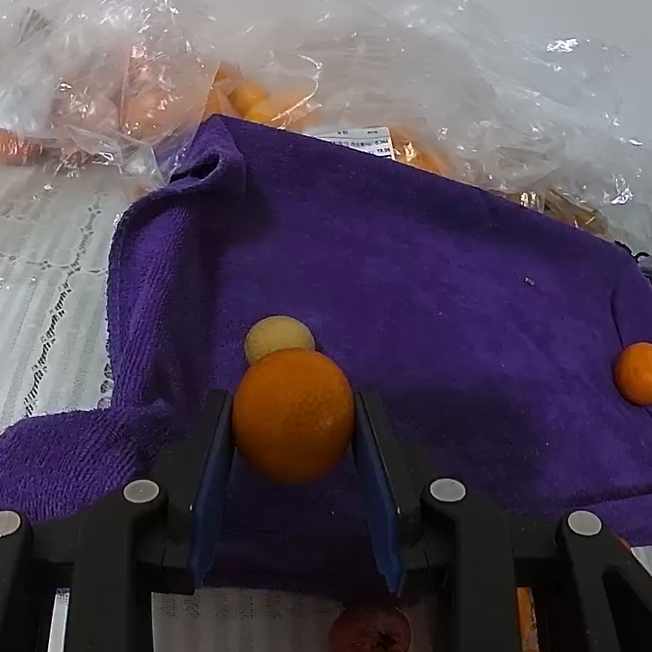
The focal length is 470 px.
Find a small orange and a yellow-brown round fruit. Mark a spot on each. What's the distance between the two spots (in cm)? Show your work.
Small orange: at (293, 403), depth ≈ 10.3 cm
Yellow-brown round fruit: at (281, 332), depth ≈ 16.2 cm
Difference across the image ≈ 1.1 cm
Depth difference = 16.2 − 10.3 = 5.9 cm
Distance = √(difference across the image² + depth difference²) = √(1.1² + 5.9²) = 6.0 cm
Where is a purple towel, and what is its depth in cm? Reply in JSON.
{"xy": [485, 318], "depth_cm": 23.6}
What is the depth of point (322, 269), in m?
0.225
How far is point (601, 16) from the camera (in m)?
0.289
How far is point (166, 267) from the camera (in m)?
0.152
